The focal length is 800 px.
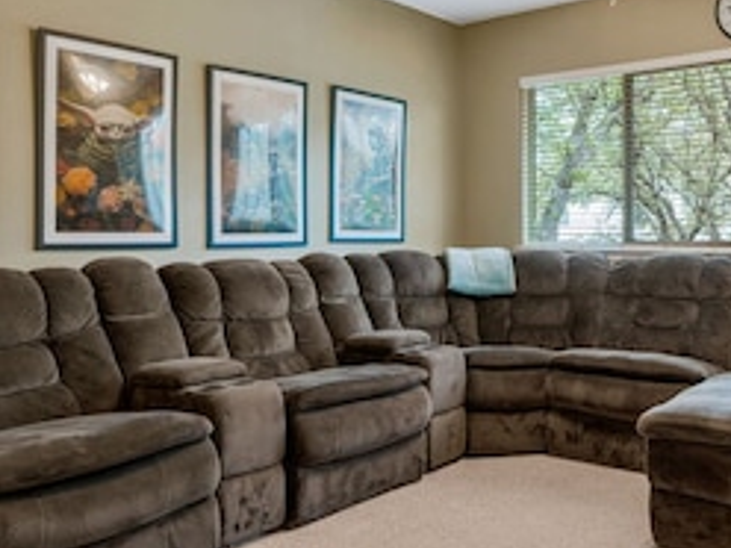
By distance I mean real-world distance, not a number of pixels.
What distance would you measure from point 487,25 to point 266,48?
191 cm

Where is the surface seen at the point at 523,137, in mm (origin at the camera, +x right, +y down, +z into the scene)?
(1152, -985, 5569)

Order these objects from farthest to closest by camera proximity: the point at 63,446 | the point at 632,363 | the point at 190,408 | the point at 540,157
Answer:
the point at 540,157 → the point at 632,363 → the point at 190,408 → the point at 63,446

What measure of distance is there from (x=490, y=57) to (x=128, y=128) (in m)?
2.82

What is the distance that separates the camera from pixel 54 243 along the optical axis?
3779mm

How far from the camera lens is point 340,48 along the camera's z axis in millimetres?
5021

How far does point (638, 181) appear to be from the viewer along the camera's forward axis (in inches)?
198

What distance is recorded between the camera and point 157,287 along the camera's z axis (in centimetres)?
366

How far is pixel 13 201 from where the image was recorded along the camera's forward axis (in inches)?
144

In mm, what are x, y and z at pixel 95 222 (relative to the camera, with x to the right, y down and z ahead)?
(-1225, -252, 3918)

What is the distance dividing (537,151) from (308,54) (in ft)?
5.89

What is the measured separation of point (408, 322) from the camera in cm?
472

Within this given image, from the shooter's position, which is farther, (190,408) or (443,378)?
(443,378)

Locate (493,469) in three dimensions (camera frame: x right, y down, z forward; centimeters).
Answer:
(67, 98, 405)

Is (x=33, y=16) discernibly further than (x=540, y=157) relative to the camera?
No

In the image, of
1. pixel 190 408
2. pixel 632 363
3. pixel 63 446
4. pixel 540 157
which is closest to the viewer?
pixel 63 446

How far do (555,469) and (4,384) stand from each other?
8.18 ft

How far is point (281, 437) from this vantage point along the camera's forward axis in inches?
131

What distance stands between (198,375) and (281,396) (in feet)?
1.11

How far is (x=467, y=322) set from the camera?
495 centimetres

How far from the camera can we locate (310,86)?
4853 mm

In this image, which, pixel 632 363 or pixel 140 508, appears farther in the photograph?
pixel 632 363

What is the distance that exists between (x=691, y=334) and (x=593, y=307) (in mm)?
604
